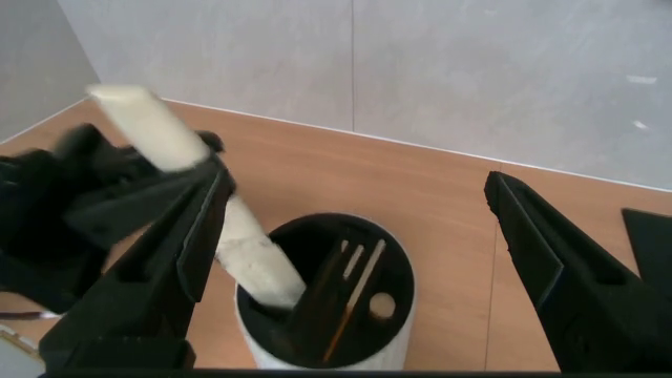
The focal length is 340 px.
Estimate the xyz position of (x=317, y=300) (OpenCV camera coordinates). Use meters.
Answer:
(-0.014, 0.092, 0.281)

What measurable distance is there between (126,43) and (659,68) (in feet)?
3.54

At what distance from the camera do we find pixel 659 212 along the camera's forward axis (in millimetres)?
581

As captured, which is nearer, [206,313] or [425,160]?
[206,313]

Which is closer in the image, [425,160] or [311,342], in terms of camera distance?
[311,342]

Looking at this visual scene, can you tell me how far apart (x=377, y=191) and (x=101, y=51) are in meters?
0.82

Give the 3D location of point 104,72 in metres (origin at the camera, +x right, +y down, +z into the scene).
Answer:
(-0.647, -0.326, 0.953)

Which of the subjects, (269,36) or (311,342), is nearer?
(311,342)

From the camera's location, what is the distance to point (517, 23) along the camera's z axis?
517mm

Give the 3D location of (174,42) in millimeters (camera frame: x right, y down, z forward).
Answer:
(-379, -347, 805)

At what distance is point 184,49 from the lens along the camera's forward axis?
810mm

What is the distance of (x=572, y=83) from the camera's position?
54.0cm

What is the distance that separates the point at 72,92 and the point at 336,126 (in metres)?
0.72

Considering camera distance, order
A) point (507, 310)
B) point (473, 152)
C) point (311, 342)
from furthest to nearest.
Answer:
point (473, 152), point (507, 310), point (311, 342)

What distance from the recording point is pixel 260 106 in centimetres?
82.8

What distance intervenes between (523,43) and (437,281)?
394 mm

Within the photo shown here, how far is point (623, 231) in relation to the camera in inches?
22.07

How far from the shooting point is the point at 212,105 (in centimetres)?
89.4

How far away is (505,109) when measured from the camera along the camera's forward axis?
60.8 centimetres

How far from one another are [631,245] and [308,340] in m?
0.57

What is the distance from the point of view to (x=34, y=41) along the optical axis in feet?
2.63

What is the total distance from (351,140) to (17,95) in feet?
2.60

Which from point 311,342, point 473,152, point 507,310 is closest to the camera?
point 311,342
